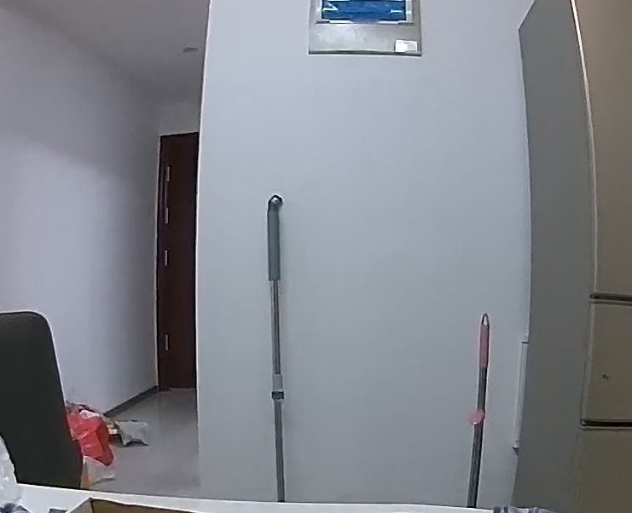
Query: point column 588, row 307 or point column 449, row 98 nearer to camera
Result: point column 588, row 307
Query: depth from camera for point column 79, row 142
(Unit: m)
Result: 3.07 meters
Query: Report the depth value at point column 211, row 195. (Unit: m)
Result: 1.51 meters
Query: how far apart point column 449, row 98 and point column 79, row 142
(Unit: m)
Result: 2.48 meters
